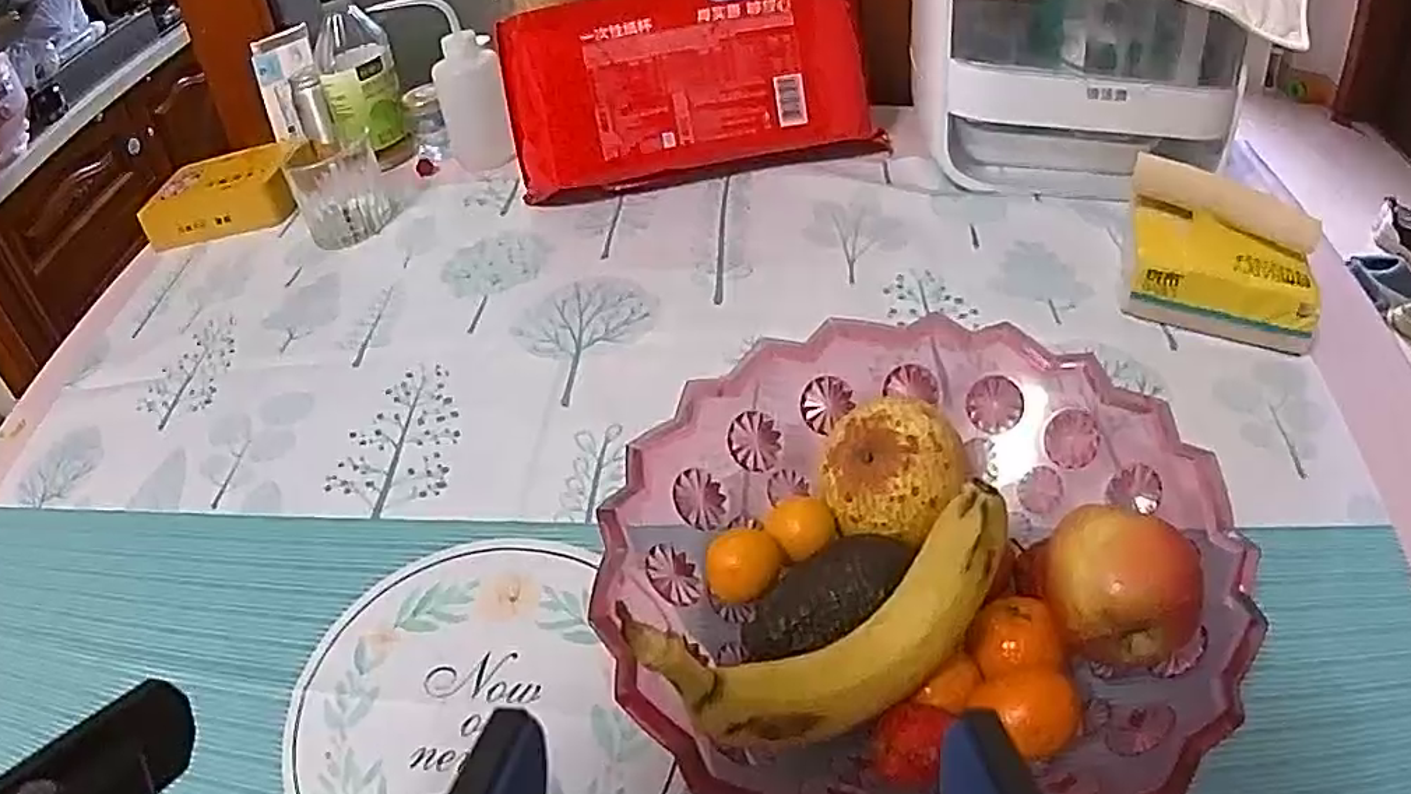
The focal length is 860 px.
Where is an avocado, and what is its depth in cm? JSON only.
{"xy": [844, 585], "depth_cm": 34.0}
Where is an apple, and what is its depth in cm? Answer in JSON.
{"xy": [1123, 578], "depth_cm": 29.4}
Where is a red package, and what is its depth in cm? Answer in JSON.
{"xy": [641, 85], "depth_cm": 59.7}
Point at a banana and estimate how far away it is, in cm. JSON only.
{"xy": [812, 698], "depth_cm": 29.4}
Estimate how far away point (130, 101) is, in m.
1.324
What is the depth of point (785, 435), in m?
0.416
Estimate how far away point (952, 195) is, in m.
0.629
